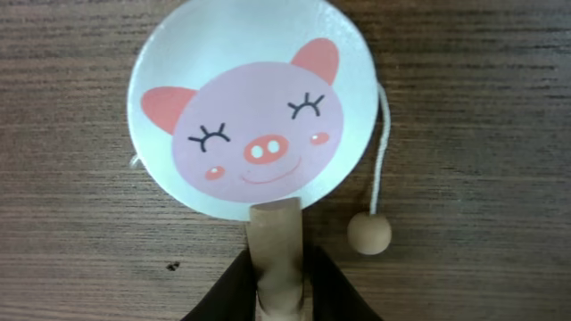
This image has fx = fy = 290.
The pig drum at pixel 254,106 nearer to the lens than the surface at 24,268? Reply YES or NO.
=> YES
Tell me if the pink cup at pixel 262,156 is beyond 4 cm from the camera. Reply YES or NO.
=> no pink cup visible
